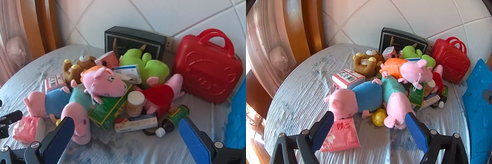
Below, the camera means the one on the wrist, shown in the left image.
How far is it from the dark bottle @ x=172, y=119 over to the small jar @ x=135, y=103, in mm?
133 mm.
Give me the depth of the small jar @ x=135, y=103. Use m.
0.355 m.
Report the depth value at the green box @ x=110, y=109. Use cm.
33.7 cm.
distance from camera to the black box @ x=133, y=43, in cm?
52.8 cm.
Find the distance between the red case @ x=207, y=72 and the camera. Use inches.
16.2 in.
